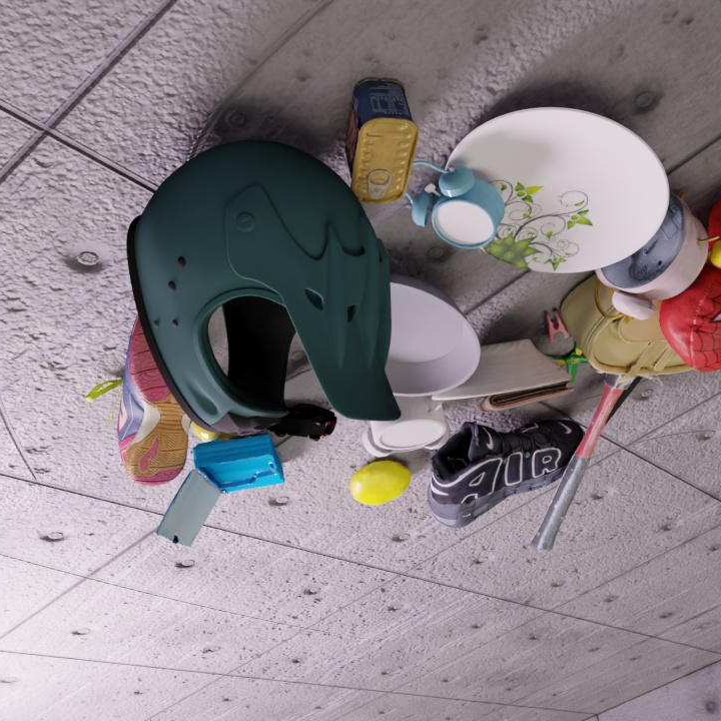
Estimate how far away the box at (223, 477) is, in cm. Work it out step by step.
Opposite edges: (155, 530), (276, 449)
True span ≈ 18.3 cm
Apparent span = √((276 - 155)² + (530 - 449)²) = 146 px
Focal length ≈ 920 px
Distance from the camera = focal length · true span / apparent span = 920 · 18.3 / 146 = 115.3 cm
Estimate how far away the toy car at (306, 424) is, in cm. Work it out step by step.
Opposite edges: (269, 426), (331, 433)
True span ≈ 8.1 cm
Apparent span = √((331 - 269)² + (433 - 426)²) = 62 px
Distance from the camera = focal length · true span / apparent span = 920 · 8.1 / 62 = 120.2 cm
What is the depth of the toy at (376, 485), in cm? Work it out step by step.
Opposite edges: (349, 483), (409, 483)
True span ≈ 8.9 cm
Apparent span = 409 - 349 = 60 px
Distance from the camera = focal length · true span / apparent span = 920 · 8.9 / 60 = 136.5 cm
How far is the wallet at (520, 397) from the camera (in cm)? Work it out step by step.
Opposite edges: (479, 406), (572, 389)
True span ≈ 12.8 cm
Apparent span = √((572 - 479)² + (406 - 389)²) = 95 px
Distance from the camera = focal length · true span / apparent span = 920 · 12.8 / 95 = 124.0 cm
